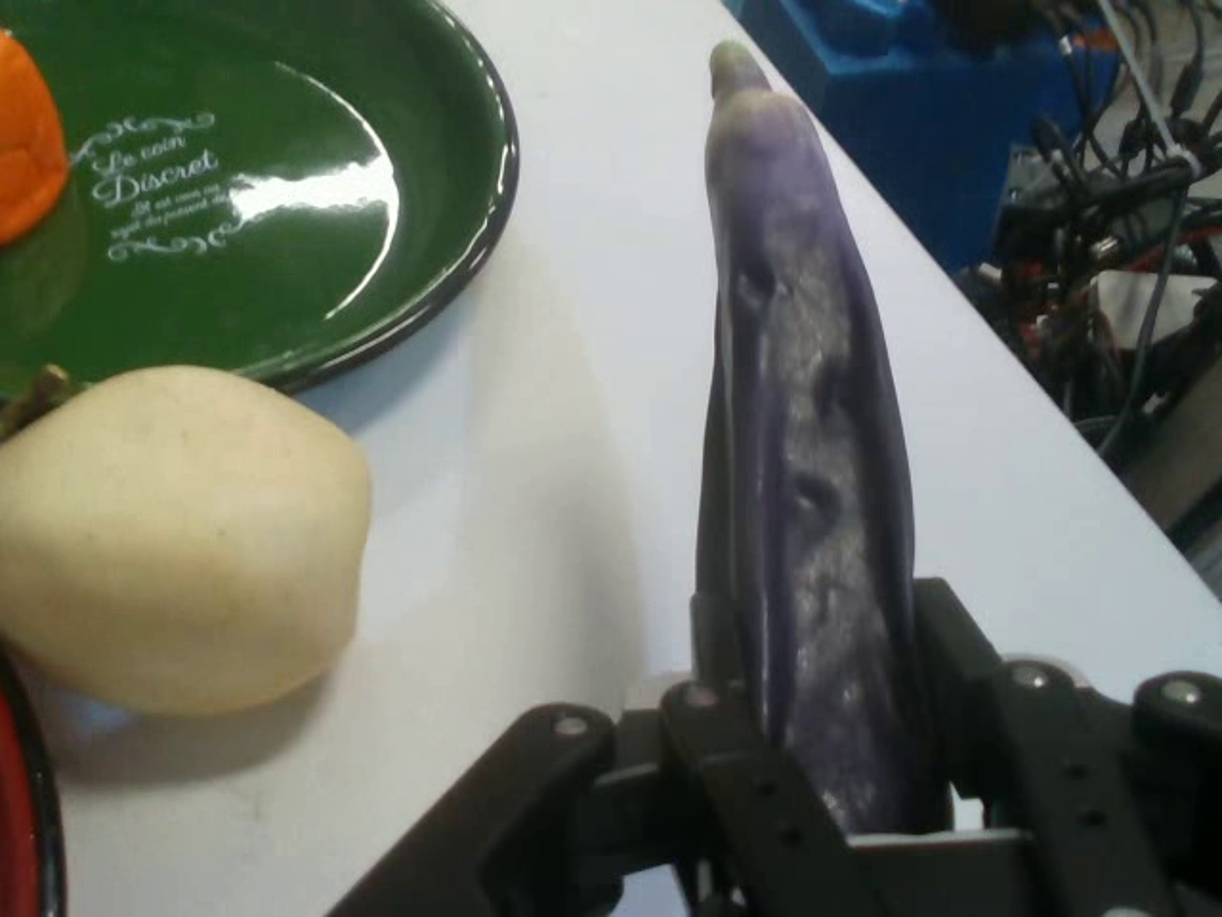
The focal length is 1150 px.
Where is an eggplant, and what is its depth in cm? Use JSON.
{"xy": [804, 543], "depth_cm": 17.0}
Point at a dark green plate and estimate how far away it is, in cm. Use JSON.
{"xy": [294, 182], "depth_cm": 38.4}
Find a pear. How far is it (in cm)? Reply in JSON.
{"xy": [184, 511], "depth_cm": 23.7}
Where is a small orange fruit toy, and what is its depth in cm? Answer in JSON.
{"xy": [31, 134], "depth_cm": 34.1}
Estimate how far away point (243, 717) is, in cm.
27.7
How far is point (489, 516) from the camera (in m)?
0.32
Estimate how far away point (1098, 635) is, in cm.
33.4
